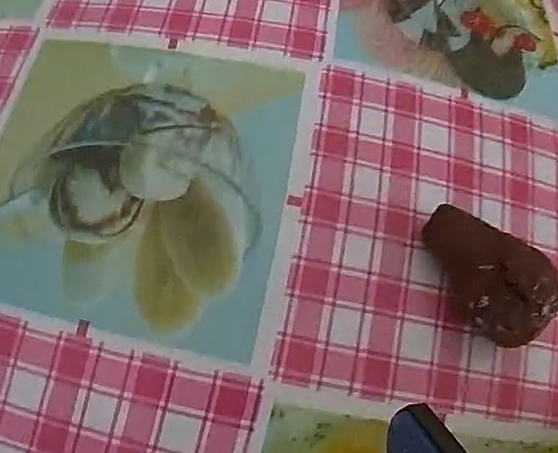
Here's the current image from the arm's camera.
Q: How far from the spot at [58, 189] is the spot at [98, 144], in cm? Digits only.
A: 2.2
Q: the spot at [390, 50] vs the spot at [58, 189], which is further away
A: spot at [390, 50]
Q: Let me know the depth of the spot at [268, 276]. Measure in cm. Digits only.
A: 17.1
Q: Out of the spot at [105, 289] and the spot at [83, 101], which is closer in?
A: spot at [105, 289]
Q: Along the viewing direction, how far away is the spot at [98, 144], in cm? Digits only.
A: 18.1
